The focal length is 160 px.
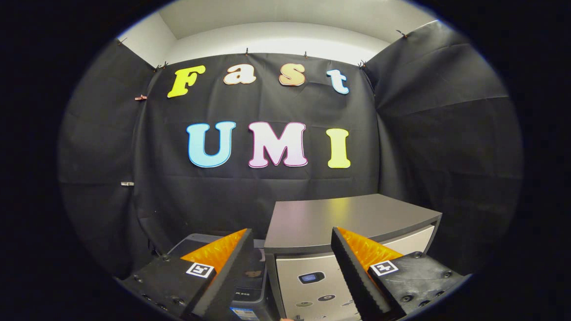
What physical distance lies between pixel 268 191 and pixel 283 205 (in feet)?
1.503

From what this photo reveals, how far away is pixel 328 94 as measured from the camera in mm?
1068

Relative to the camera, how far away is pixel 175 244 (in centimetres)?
79.2

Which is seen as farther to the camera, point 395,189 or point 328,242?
point 395,189

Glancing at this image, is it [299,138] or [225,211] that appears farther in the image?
[299,138]

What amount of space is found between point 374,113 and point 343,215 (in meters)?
1.041

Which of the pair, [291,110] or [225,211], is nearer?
[225,211]

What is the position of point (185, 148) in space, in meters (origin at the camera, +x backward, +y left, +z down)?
(-0.880, 0.635, -0.095)

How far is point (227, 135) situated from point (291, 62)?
0.830m

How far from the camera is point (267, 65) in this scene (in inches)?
40.30

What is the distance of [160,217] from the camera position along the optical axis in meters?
0.799

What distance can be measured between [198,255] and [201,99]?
1.136 m

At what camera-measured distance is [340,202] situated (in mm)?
470

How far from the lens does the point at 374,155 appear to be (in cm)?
102.2

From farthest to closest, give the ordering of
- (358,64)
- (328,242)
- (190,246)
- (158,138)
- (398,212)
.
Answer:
(358,64)
(158,138)
(190,246)
(398,212)
(328,242)

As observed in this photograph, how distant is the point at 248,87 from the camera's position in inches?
38.80

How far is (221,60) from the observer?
97.4 cm

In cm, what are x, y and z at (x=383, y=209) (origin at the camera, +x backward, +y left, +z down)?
(-34.5, -25.3, 14.3)

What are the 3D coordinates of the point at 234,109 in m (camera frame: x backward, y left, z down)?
(-0.955, 0.329, -0.375)

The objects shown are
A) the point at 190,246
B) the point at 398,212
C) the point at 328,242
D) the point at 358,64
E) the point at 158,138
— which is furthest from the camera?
the point at 358,64

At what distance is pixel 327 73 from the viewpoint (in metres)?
1.081

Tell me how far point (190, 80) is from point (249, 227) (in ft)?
4.208

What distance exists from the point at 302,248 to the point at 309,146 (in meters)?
0.846
